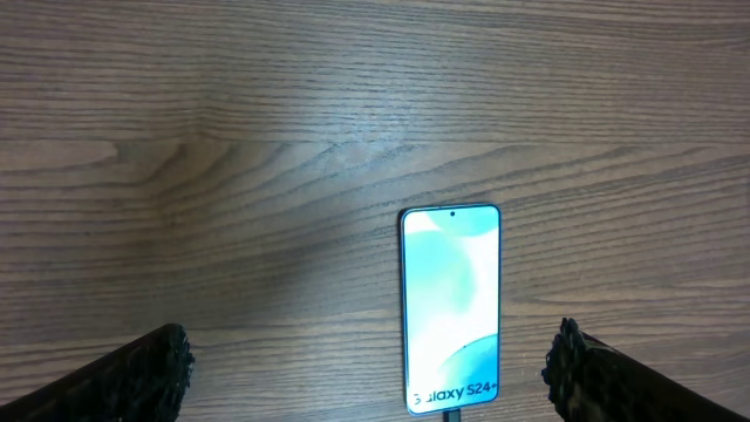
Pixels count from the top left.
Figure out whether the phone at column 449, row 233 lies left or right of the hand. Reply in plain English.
Going by the photo, right.
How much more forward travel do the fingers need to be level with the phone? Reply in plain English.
The phone is 16.6 centimeters ahead.
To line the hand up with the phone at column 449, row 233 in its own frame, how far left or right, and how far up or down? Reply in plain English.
The gripper should go 5.2 centimeters right and 6.1 centimeters down.
